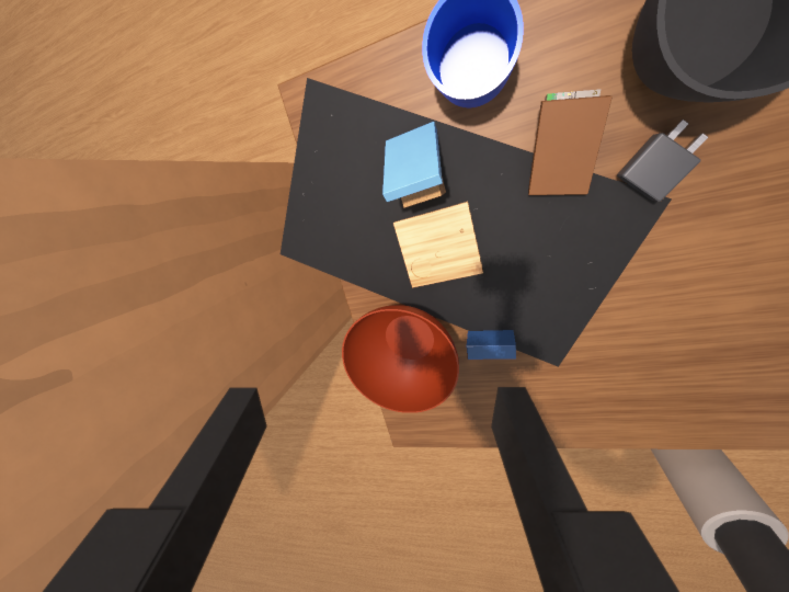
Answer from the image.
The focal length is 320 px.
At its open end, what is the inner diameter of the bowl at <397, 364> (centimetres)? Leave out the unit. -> 14.7
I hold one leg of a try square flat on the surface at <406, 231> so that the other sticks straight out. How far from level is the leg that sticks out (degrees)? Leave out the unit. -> 90
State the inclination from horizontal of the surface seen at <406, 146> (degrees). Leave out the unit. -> 53
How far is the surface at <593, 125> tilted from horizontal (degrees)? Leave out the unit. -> 14
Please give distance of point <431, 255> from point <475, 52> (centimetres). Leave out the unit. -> 21.4
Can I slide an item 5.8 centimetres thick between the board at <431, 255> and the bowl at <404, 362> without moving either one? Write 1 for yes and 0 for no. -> 0
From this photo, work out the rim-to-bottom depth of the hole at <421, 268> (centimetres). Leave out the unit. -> 0.3
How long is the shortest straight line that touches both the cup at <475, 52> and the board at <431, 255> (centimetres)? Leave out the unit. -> 9.6
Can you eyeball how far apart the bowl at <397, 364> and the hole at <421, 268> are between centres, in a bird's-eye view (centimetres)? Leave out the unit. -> 10.9
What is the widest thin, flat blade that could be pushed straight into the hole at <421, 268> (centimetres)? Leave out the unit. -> 2.7
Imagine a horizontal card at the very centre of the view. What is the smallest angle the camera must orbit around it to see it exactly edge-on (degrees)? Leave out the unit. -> 64
